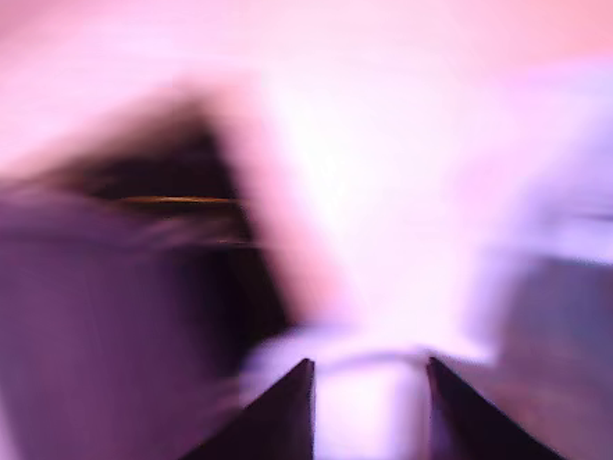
Q1. Which one is less deep in the scene, the surface at 458,153 or the surface at 89,7? Reply in plain English.
A1. The surface at 458,153 is nearer the lens.

Q2. So how much further back is the surface at 235,46 than the surface at 211,449, then, in inches? Reply in plain English.
A2. 5.4 in.

Q3. So how far is the surface at 542,173 from the surface at 223,245, in inches? Reply in plain English.
A3. About 4.5 in apart.

